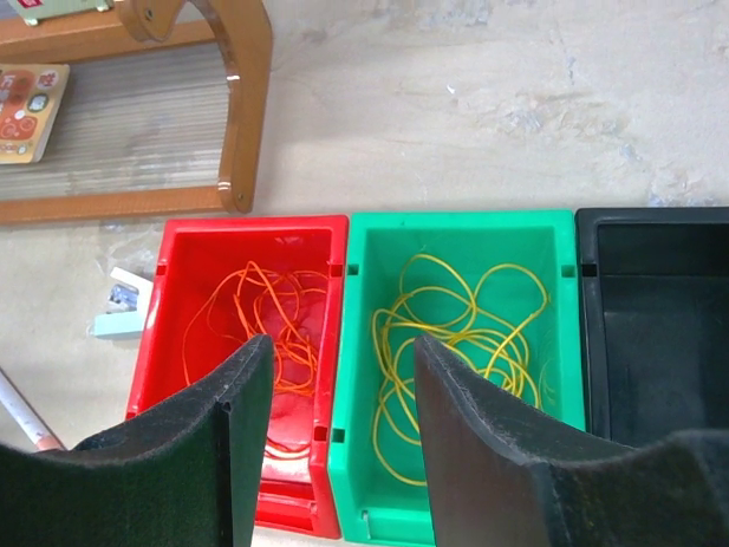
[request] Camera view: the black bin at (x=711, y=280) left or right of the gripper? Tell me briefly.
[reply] right
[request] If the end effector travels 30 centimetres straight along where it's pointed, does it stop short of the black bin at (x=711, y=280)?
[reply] no
